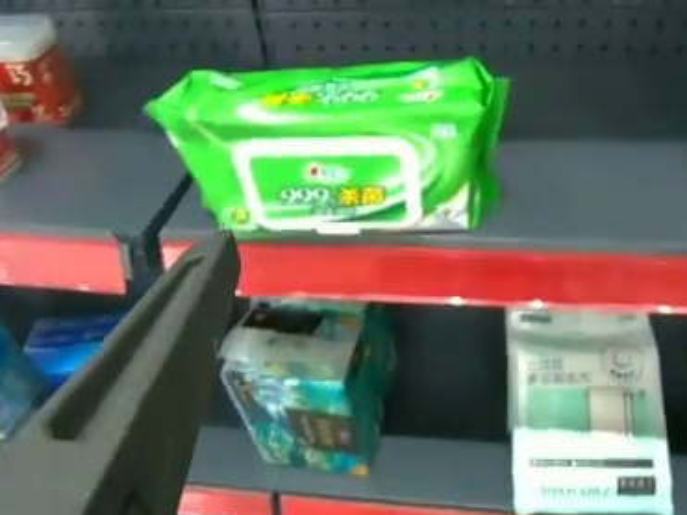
Q1. What's the depth of point [363, 271] in this frame?
1) 42 centimetres
2) 61 centimetres
A1. 1)

Q2. How far does the camera sit from the green wipes pack at [330, 150]?
1) 37 centimetres
2) 72 centimetres
A2. 1)

Q3. What's the straight distance from the green wipes pack at [330, 150] over to point [60, 141]?
1) 62 centimetres
2) 44 centimetres
3) 31 centimetres
A3. 3)

Q4. Give the 3D distance separating point [432, 345] and point [663, 208].
1) 19 centimetres
2) 30 centimetres
3) 47 centimetres
4) 73 centimetres
A4. 3)

